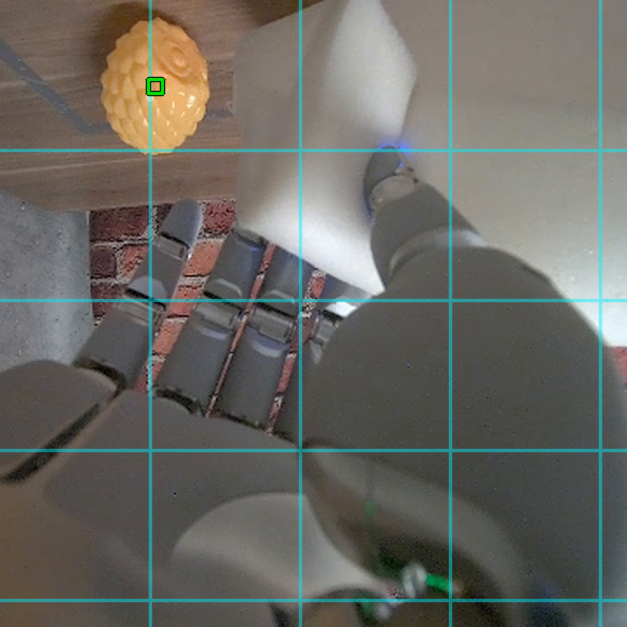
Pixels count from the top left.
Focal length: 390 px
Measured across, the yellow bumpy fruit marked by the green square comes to 9.4 cm.
